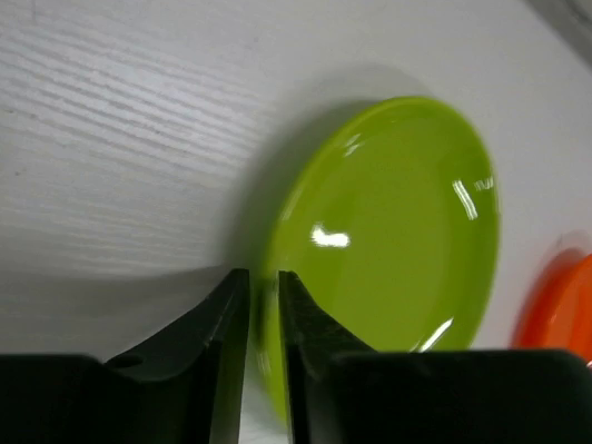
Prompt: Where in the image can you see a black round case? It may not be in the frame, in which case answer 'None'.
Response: None

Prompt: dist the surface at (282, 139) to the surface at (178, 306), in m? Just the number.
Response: 0.066

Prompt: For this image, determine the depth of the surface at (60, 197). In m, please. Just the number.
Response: 0.110

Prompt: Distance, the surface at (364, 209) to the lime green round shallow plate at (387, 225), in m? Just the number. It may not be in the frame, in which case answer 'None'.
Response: 0.017

